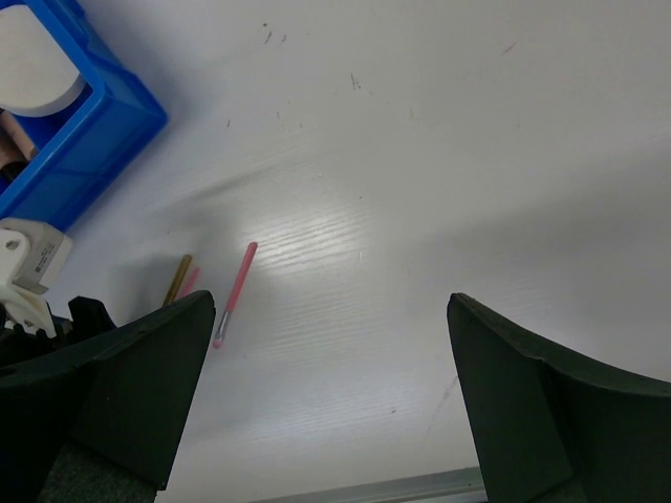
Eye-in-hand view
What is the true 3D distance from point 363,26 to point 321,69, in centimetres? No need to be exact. ~5 cm
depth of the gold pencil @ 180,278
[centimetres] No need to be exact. ~38 cm
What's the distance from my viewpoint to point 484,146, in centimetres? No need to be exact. ~32 cm
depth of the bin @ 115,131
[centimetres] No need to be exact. ~34 cm
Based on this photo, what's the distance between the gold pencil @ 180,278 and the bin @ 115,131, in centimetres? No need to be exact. ~14 cm
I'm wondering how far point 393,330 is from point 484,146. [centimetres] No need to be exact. ~17 cm
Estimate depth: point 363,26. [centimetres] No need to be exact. ~33 cm
